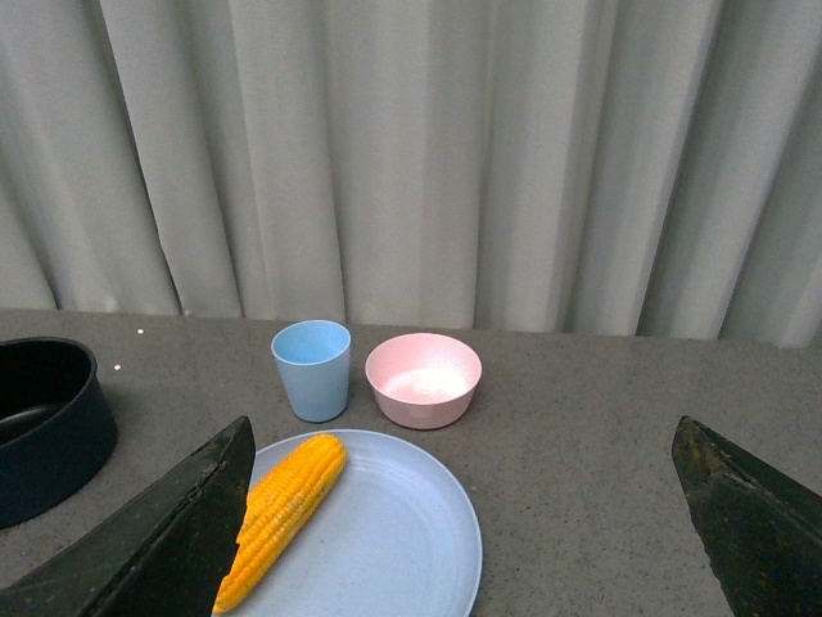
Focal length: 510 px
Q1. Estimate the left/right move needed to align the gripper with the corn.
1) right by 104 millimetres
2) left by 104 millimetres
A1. 2)

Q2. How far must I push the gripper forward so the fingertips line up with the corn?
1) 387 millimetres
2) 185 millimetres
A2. 2)

